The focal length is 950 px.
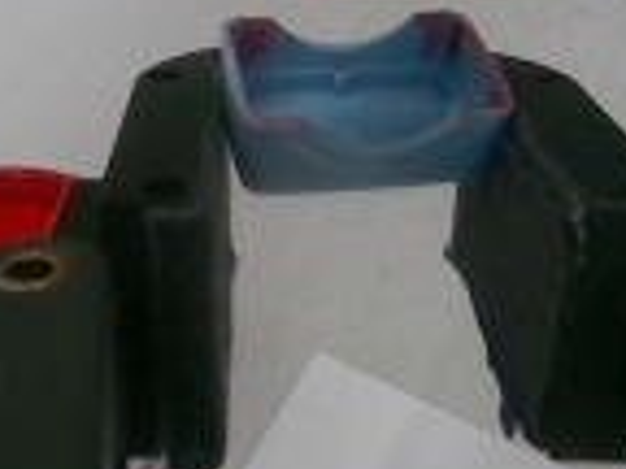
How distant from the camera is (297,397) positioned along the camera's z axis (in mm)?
176

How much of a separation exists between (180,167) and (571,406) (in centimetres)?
4.2

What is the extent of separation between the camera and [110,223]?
8.1 cm

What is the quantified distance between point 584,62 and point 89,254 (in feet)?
0.561

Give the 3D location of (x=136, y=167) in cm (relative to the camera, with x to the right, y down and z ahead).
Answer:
(-1.6, -0.6, 8.5)

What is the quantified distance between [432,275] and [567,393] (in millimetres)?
103

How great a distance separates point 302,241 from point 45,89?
7.5 centimetres

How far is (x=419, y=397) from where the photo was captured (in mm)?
175

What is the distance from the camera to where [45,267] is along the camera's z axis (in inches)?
3.09

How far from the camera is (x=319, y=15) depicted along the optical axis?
234 mm

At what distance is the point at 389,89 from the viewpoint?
87mm

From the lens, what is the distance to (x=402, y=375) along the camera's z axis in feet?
0.583

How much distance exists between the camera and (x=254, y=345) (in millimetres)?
182

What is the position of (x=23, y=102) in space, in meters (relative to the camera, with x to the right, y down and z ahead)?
(-0.068, -0.031, 0.219)
